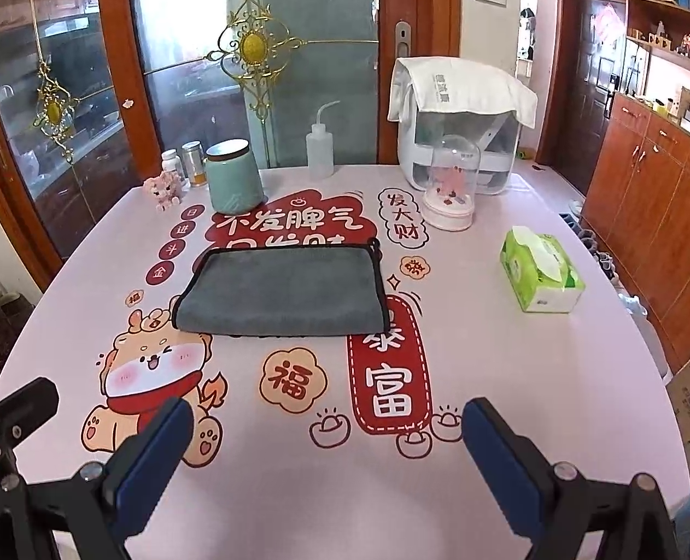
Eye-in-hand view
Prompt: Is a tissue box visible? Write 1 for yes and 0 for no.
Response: 1

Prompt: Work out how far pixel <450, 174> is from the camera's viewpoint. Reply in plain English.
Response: About 572 mm from the camera.

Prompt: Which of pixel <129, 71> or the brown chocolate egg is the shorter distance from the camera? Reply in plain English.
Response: No brown chocolate egg in view, so I can't say.

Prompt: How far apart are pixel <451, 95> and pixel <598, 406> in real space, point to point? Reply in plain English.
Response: Somewhere around 583 mm.

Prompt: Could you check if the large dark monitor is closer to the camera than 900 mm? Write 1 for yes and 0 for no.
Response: I can't find the large dark monitor in this picture.

